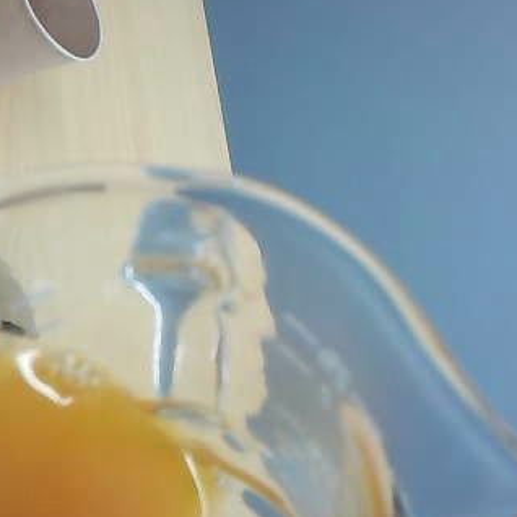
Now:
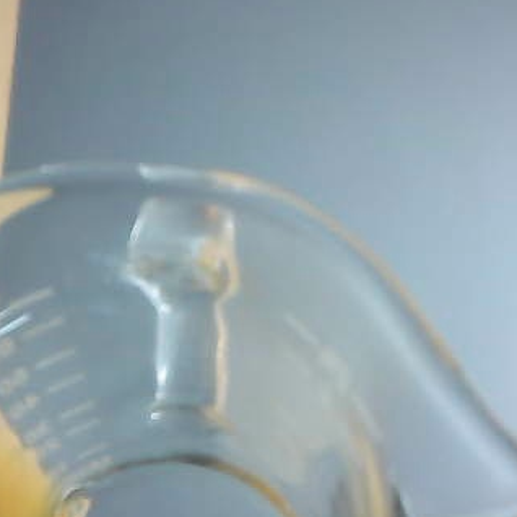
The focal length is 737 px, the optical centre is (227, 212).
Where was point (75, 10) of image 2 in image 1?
[261, 20]
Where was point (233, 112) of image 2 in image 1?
[444, 65]
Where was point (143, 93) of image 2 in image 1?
[347, 76]
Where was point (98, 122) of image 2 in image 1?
[311, 118]
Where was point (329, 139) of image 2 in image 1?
out of view
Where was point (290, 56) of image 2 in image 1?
out of view
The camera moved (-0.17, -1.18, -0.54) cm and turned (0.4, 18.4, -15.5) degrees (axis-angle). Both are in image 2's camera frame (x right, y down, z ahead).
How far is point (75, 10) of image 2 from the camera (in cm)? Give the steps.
In image 1: (261, 20)
Lens distortion: small
Without the rotation = (261, 20) rotated by (-0.4, -18.4, 15.5) degrees = (74, 4)
Disparity in y = 4 - 10 = -6 px, too small to triangulate
Depth by eye ~ 191.1 cm
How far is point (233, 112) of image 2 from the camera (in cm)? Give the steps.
In image 1: (444, 65)
Lens distortion: small
Without the rotation = (444, 65) rotated by (-0.4, -18.4, 15.5) degrees = (233, 106)
Disparity in y = 106 - 112 = -6 px, too small to triangulate
Depth by eye ~ 169.7 cm
